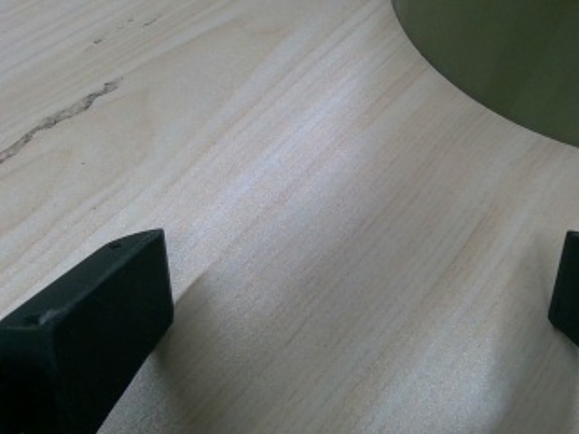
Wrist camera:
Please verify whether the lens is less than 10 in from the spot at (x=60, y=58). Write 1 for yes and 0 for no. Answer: 1
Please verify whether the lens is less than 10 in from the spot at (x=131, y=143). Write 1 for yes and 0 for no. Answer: 1
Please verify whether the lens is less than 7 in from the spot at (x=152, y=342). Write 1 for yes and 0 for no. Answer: 1
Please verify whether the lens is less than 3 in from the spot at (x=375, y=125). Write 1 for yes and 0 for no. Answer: 0
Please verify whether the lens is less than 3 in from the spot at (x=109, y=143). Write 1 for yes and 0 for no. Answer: 0
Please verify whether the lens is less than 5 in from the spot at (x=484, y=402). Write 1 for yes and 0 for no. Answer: 1
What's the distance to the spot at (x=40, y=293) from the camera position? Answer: ~2.6 in
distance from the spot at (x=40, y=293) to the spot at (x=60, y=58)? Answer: ~4.4 in
